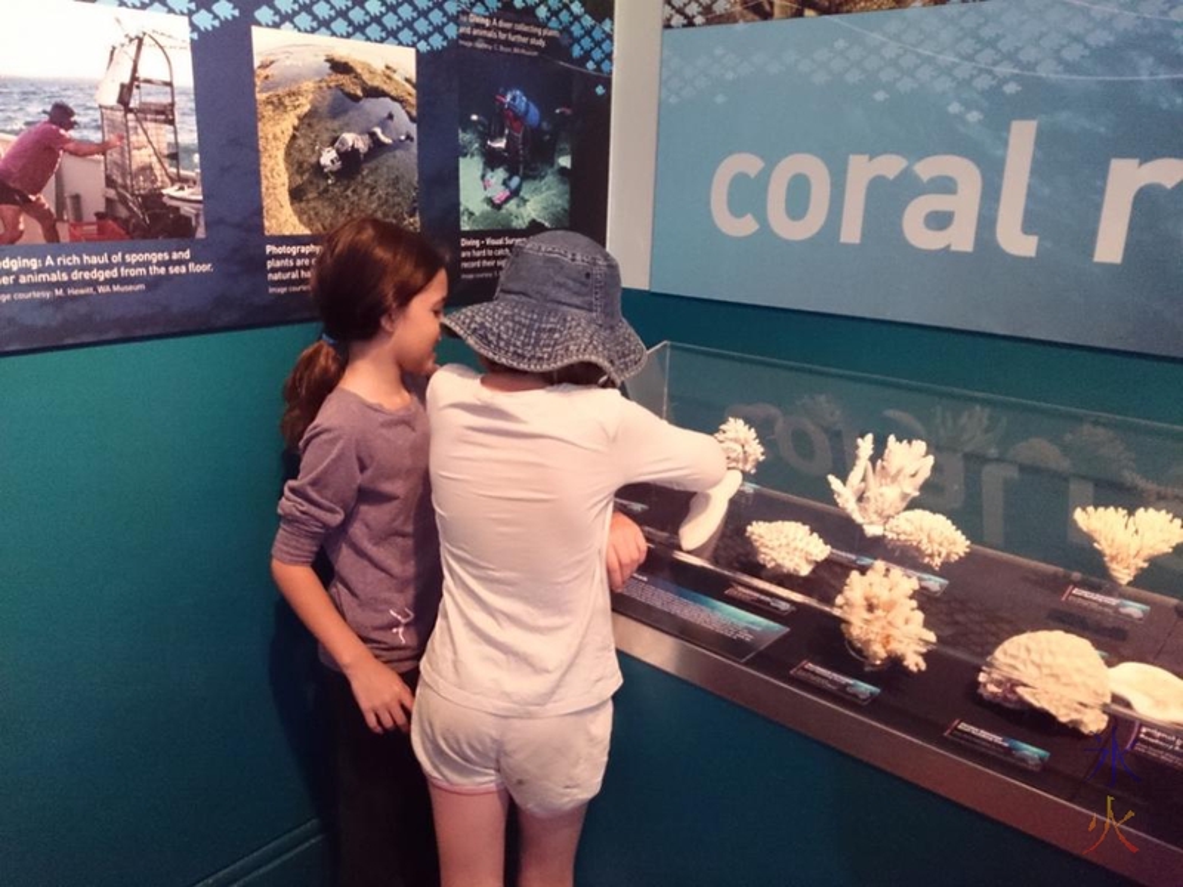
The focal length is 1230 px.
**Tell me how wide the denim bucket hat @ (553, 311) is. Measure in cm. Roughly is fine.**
24 cm

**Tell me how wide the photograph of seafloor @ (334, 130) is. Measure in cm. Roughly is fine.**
29 cm

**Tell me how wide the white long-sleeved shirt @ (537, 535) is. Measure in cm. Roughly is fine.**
39 cm

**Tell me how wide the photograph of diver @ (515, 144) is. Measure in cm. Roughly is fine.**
23 cm

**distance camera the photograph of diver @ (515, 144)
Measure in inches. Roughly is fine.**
101 in

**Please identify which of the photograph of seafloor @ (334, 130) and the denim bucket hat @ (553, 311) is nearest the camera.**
the denim bucket hat

